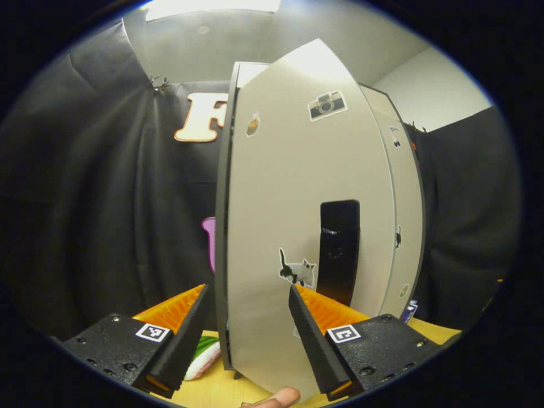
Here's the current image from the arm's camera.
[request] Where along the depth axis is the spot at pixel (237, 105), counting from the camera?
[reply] 328 mm
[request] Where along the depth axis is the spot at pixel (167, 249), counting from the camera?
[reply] 579 mm
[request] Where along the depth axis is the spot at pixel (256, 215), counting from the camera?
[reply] 249 mm
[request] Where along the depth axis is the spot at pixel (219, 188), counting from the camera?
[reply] 296 mm
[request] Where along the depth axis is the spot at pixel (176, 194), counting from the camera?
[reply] 609 mm
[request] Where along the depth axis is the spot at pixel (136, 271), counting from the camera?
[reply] 469 mm
